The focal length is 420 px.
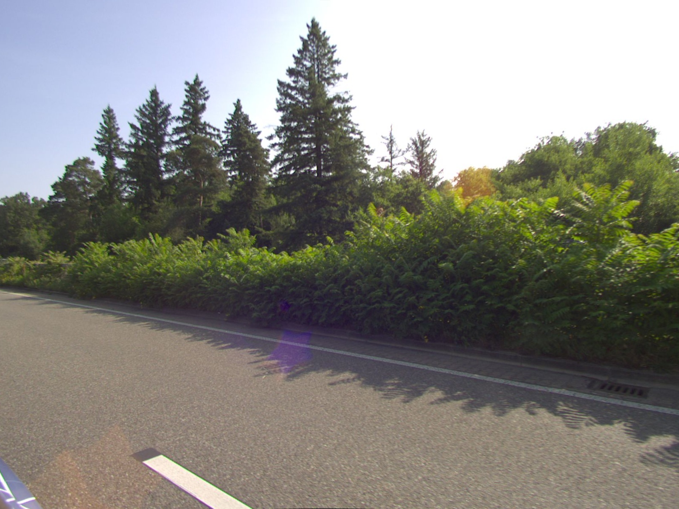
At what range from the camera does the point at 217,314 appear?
10480 millimetres

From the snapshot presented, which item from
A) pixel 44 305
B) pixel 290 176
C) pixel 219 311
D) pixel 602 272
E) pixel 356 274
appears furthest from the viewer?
pixel 290 176

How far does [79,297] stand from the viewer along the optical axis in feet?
52.8

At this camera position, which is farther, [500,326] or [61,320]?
[61,320]

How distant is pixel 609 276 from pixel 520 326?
1.38 meters

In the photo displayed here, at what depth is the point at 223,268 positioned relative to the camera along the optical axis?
10.7m

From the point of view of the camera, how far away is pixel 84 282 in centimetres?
1572

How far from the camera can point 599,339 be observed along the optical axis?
538cm

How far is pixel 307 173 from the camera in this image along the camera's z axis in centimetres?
4732

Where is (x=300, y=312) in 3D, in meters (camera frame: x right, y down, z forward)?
(-0.82, 1.17, 8.78)

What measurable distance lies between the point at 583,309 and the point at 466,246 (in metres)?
2.09

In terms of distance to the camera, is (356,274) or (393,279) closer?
(393,279)

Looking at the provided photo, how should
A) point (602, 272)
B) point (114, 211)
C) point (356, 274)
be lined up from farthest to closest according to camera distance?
point (114, 211)
point (356, 274)
point (602, 272)

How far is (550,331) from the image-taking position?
223 inches

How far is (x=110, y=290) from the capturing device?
14857 mm

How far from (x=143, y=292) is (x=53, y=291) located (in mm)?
9272

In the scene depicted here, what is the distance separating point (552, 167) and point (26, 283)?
140 feet

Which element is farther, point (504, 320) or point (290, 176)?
point (290, 176)

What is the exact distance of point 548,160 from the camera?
41849mm

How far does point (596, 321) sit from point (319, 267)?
4829mm

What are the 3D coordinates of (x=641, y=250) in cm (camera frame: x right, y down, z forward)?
(391, -5, 560)

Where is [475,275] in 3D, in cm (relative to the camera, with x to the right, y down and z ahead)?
(209, 32, 661)

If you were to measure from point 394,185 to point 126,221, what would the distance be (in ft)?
168
